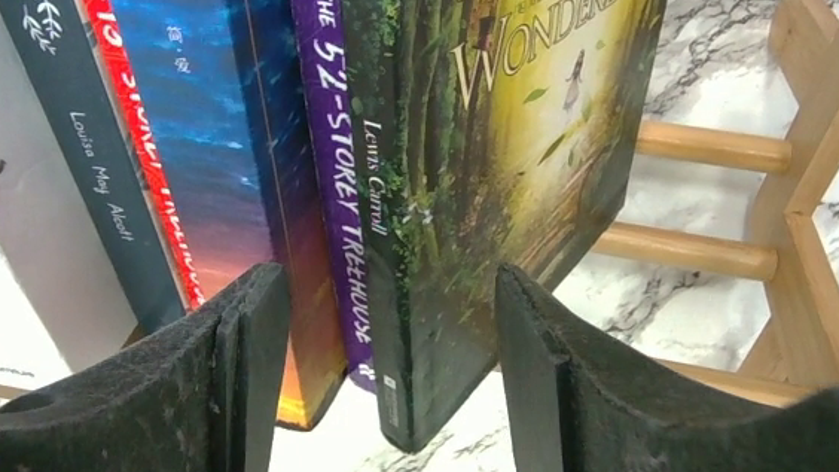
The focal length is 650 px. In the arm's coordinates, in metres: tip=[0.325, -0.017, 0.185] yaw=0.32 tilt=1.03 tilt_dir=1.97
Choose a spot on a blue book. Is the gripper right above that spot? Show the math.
Blue book: pixel (179, 15)
Going straight down, the gripper lands at: (390, 279)
Error right in the picture ≈ -0.029 m
Error up in the picture ≈ 0.045 m
Picture right, in the arm's axes = (cos(yaw), sin(yaw)) = (cos(0.32), sin(0.32)) = (0.949, 0.315)
Picture up, in the arm's axes = (-sin(yaw), cos(yaw)) = (-0.315, 0.949)
Move = error right × picture right + error up × picture up = -0.029 × (0.949, 0.315) + 0.045 × (-0.315, 0.949) = (-0.042, 0.034) m
New position = tip + move = (0.325, -0.017) + (-0.042, 0.034) = (0.283, 0.017) m
Distance to move = √((-0.042)² + 0.034²) = 0.054 m
Lined up (within 0.02 m)? 0.054 ≥ 0.02, so no
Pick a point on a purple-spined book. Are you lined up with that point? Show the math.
Purple-spined book: pixel (323, 60)
Going straight down, the gripper lands at: (390, 279)
Error right in the picture ≈ -0.007 m
Error up in the picture ≈ 0.041 m
Picture right, in the arm's axes = (cos(yaw), sin(yaw)) = (cos(0.32), sin(0.32)) = (0.949, 0.315)
Picture up, in the arm's axes = (-sin(yaw), cos(yaw)) = (-0.315, 0.949)
Move = error right × picture right + error up × picture up = -0.007 × (0.949, 0.315) + 0.041 × (-0.315, 0.949) = (-0.020, 0.037) m
New position = tip + move = (0.325, -0.017) + (-0.020, 0.037) = (0.305, 0.020) m
Distance to move = √((-0.020)² + 0.037²) = 0.042 m
Lined up (within 0.02 m)? 0.042 ≥ 0.02, so no
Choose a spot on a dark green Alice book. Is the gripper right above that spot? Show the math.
Dark green Alice book: pixel (522, 60)
Going straight down, the gripper lands at: (390, 279)
Error right in the picture ≈ 0.032 m
Error up in the picture ≈ 0.048 m
Picture right, in the arm's axes = (cos(yaw), sin(yaw)) = (cos(0.32), sin(0.32)) = (0.949, 0.315)
Picture up, in the arm's axes = (-sin(yaw), cos(yaw)) = (-0.315, 0.949)
Move = error right × picture right + error up × picture up = 0.032 × (0.949, 0.315) + 0.048 × (-0.315, 0.949) = (0.015, 0.056) m
New position = tip + move = (0.325, -0.017) + (0.015, 0.056) = (0.340, 0.039) m
Distance to move = √(0.015² + 0.056²) = 0.058 m
Lined up (within 0.02 m)? 0.058 ≥ 0.02, so no
